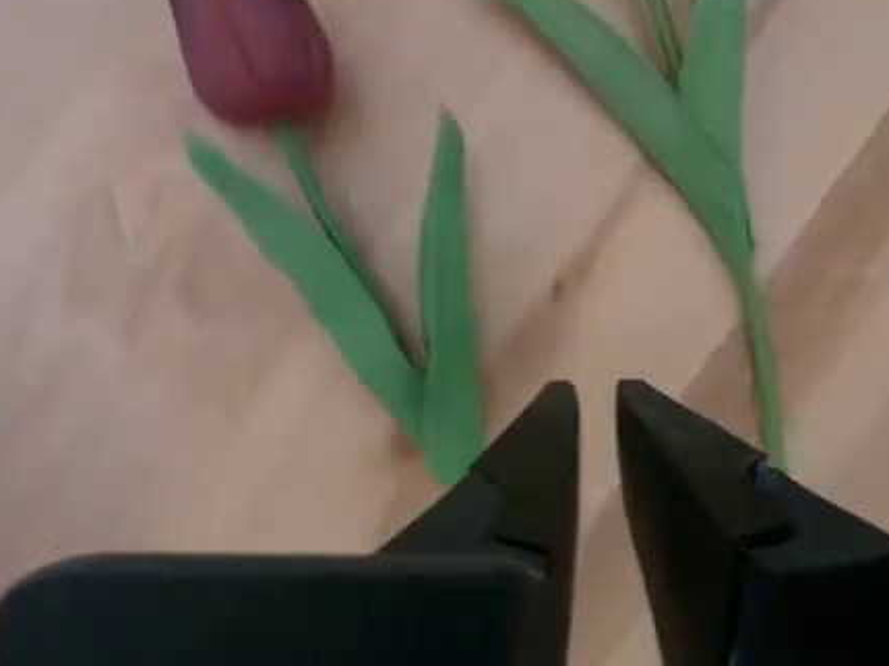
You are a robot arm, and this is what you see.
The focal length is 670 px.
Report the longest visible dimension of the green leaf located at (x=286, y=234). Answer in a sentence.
Based on the photo, the length of the green leaf located at (x=286, y=234) is estimated at 91 millimetres.

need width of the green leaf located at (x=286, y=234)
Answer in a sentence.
The real-world width of the green leaf located at (x=286, y=234) is close to 14 millimetres.

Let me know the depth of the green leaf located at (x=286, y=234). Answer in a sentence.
Looking through the camera, the green leaf located at (x=286, y=234) is about 175 millimetres away.

